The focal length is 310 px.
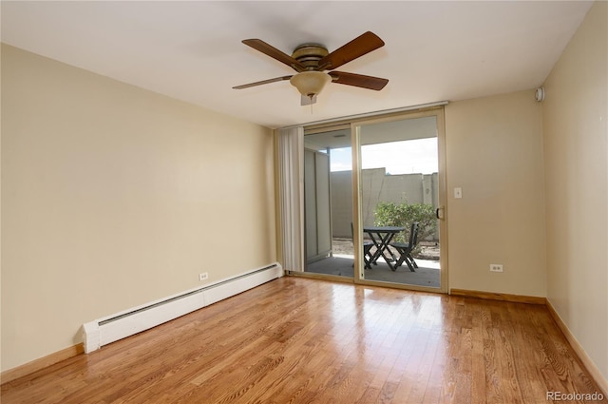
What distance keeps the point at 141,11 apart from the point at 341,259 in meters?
4.02

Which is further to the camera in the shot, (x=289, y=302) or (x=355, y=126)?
(x=355, y=126)

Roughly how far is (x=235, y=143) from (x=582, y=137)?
3512 millimetres

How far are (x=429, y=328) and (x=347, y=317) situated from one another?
0.77 meters

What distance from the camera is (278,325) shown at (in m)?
2.96

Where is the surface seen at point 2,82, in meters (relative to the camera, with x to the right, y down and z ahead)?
(-2.07, -0.82, 2.13)

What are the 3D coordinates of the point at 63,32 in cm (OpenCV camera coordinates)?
(-158, -111, 204)

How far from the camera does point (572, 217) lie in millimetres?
2371

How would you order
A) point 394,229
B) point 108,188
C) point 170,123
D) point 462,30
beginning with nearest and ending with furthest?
point 462,30 → point 108,188 → point 170,123 → point 394,229

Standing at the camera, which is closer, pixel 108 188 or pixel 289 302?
pixel 108 188

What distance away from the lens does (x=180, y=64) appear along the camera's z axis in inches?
100

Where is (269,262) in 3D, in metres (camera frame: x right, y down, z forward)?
(-0.53, 0.93, 4.75)

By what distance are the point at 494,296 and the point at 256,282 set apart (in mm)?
2932

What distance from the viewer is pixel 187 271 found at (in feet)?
11.3

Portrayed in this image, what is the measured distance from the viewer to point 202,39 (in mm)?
2166

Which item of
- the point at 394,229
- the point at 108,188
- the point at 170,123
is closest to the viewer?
the point at 108,188

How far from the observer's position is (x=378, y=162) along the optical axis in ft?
14.2

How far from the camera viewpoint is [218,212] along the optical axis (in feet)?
12.8

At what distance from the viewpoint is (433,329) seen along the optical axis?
2.79 m

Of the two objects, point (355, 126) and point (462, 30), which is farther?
point (355, 126)

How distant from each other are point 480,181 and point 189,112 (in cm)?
340

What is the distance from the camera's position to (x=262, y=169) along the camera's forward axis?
4688 mm

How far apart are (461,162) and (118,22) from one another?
353 cm
